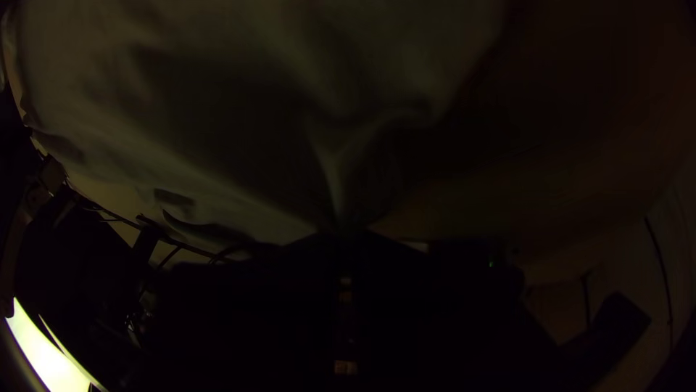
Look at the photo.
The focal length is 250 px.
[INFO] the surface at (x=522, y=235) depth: 0.147m
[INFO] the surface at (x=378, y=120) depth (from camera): 0.081m
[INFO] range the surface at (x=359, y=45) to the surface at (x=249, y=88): 0.041m
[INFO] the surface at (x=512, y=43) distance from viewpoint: 0.067m
